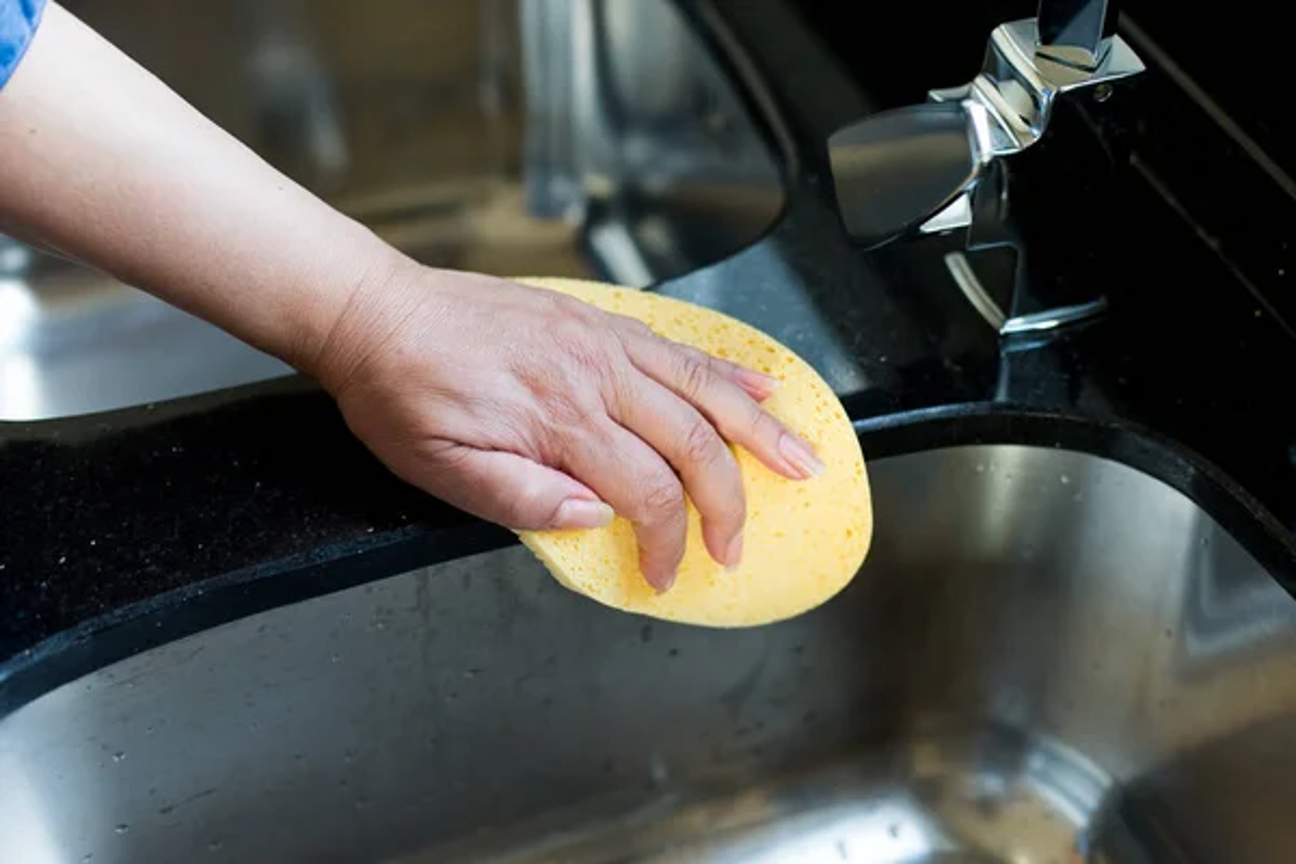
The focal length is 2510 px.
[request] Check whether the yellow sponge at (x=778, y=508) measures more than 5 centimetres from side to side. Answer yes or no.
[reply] yes
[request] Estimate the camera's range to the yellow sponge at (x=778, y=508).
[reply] ~82.5 centimetres
